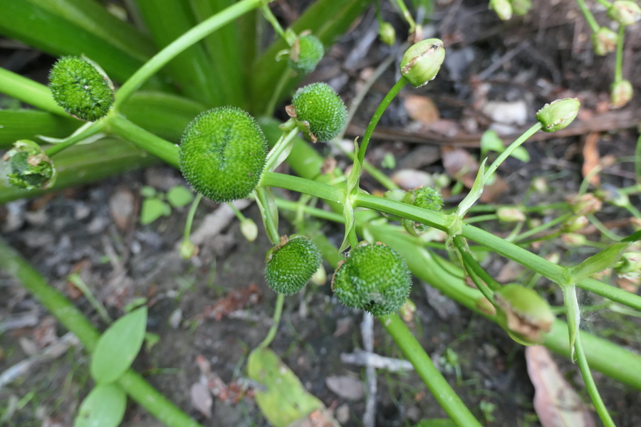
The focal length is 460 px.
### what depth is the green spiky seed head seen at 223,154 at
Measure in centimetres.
9.6cm.

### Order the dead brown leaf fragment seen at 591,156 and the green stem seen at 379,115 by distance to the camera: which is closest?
The green stem.

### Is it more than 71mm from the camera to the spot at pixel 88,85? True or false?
True.

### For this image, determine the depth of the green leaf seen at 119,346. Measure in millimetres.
168mm.

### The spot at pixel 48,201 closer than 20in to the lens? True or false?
True.

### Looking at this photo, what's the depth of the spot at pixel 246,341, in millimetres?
197mm.

